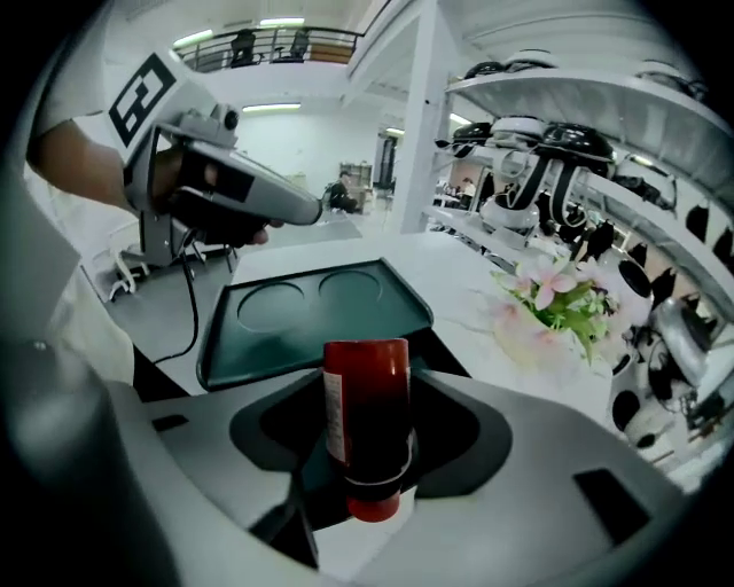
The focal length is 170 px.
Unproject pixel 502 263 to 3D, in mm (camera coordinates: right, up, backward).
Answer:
(800, 134, -882)

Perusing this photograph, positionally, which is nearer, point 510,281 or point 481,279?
point 510,281

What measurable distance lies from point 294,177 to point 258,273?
159.50 inches

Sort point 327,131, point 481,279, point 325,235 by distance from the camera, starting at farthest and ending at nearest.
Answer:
point 327,131 → point 325,235 → point 481,279

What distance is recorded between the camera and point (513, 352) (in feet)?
0.771

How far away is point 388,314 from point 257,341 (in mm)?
141

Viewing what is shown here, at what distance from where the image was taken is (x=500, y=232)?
2.354 ft

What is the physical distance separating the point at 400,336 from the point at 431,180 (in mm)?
1330

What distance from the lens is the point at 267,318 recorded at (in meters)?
0.175

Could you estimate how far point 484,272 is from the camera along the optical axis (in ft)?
1.432

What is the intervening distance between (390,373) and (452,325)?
0.239 metres

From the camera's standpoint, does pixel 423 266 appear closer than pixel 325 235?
Yes

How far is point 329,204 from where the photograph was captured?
366.4 cm

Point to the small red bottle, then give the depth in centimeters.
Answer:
[367,413], 8.1 centimeters

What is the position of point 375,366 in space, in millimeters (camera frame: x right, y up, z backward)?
(3, -42, -85)

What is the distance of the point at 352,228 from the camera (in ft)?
9.862

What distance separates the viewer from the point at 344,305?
202mm

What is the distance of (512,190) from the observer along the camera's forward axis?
574 millimetres
